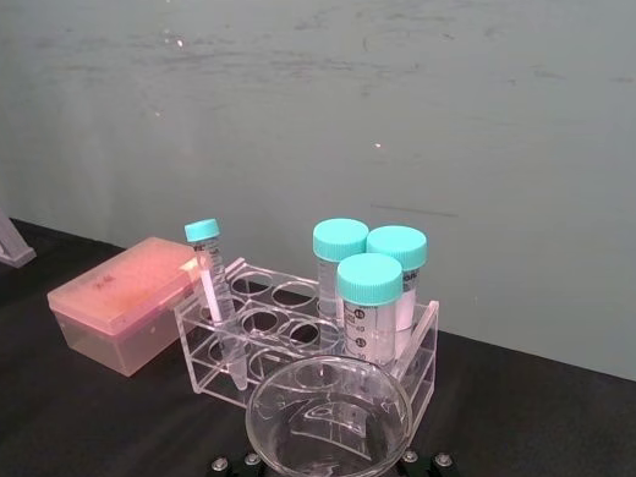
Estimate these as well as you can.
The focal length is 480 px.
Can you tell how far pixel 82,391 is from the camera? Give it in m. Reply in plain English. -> Looking through the camera, pixel 82,391 is about 0.348 meters away.
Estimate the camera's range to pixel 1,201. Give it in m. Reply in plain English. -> In camera coordinates, pixel 1,201 has a depth of 1.196 meters.
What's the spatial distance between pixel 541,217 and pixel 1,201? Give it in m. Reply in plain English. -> Going straight from pixel 541,217 to pixel 1,201 covers 1.244 meters.
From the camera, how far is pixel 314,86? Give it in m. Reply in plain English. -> Pixel 314,86 appears at a camera distance of 0.652 meters.
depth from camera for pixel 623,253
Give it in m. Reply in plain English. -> From the viewpoint of this photo, pixel 623,253 is 0.567 meters away.
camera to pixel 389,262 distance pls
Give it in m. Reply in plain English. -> In camera coordinates, pixel 389,262 has a depth of 0.252 meters.
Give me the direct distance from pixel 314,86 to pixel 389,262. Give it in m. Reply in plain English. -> The actual distance between pixel 314,86 and pixel 389,262 is close to 0.456 meters.
